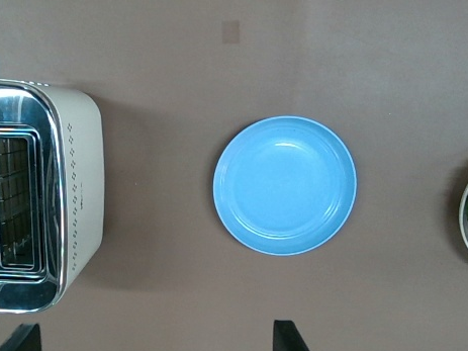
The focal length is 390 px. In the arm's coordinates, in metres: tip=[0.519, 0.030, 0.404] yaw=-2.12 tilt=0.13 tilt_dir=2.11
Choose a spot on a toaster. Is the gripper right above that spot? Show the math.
Toaster: at (10, 150)
Spot straight below the gripper: (194, 168)
Offset right in the picture ≈ -0.189 m
Offset up in the picture ≈ 0.050 m
Picture right, in the arm's axes = (cos(yaw), sin(yaw)) = (cos(-2.12), sin(-2.12)) = (-0.522, -0.853)
Picture up, in the arm's axes = (-sin(yaw), cos(yaw)) = (0.853, -0.522)
Move = offset right × picture right + offset up × picture up = -0.189 × (-0.522, -0.853) + 0.050 × (0.853, -0.522) = (0.141, 0.135) m
Target = tip + move = (0.519, 0.030) + (0.141, 0.135) = (0.660, 0.165) m
Distance to move = √(0.141² + 0.135²) = 0.195 m
Lined up (within 0.02 m)? 0.195 ≥ 0.02, so no
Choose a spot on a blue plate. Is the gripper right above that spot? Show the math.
Blue plate: at (286, 177)
Spot straight below the gripper: (194, 168)
Offset right in the picture ≈ 0.130 m
Offset up in the picture ≈ -0.014 m
Picture right, in the arm's axes = (cos(yaw), sin(yaw)) = (cos(-2.12), sin(-2.12)) = (-0.522, -0.853)
Picture up, in the arm's axes = (-sin(yaw), cos(yaw)) = (0.853, -0.522)
Move = offset right × picture right + offset up × picture up = 0.130 × (-0.522, -0.853) + (-0.014) × (0.853, -0.522) = (-0.080, -0.104) m
Target = tip + move = (0.519, 0.030) + (-0.080, -0.104) = (0.439, -0.074) m
Distance to move = √((-0.080)² + (-0.104)²) = 0.131 m
Lined up (within 0.02 m)? 0.131 ≥ 0.02, so no
